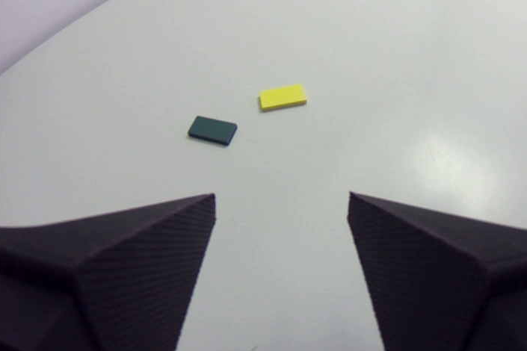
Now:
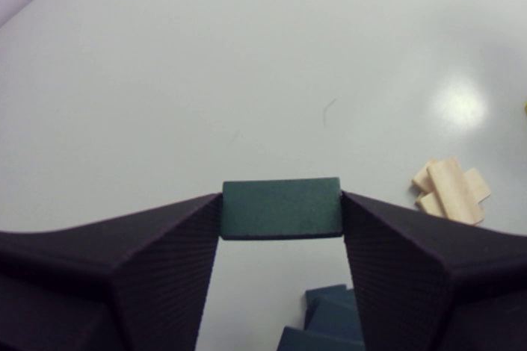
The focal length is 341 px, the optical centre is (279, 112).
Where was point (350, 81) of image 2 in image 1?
[278, 329]
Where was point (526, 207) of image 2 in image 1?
out of view
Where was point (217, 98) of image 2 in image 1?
hidden
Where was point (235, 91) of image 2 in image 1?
hidden
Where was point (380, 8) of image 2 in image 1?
[328, 217]
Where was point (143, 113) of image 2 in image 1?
hidden
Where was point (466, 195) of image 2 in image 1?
out of view
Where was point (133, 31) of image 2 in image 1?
[62, 196]
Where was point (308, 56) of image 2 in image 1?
[235, 288]
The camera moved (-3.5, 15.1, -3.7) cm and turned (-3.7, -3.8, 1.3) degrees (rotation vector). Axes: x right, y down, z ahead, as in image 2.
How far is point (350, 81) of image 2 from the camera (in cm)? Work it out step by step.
Match in image 1: (278, 329)
Lens distortion: too large to triangulate
Depth by eye: about 23.5 cm
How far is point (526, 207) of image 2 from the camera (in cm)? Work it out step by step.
Match in image 1: out of view, so can't triangulate
Depth by eye: about 15.8 cm
